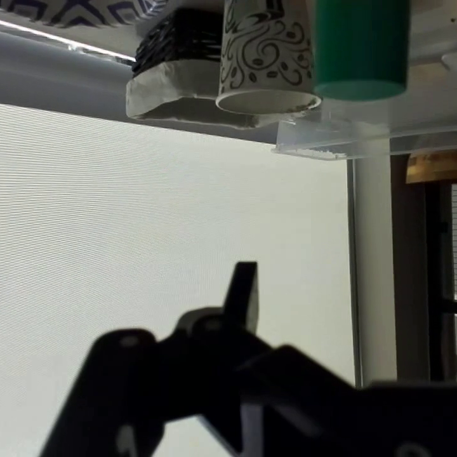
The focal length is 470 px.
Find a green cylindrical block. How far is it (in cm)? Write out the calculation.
Pixel: (362, 26)
Opposite edges: (315, 50), (408, 50)
Size in the image = 408 - 315 = 93 px
Real size: about 2.6 cm
Depth = focal length * real size / size in the image = 470 * 2.6 / 93 = 13.1 cm
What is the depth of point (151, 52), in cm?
49.2
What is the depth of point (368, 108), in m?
0.747
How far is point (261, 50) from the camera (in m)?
0.346
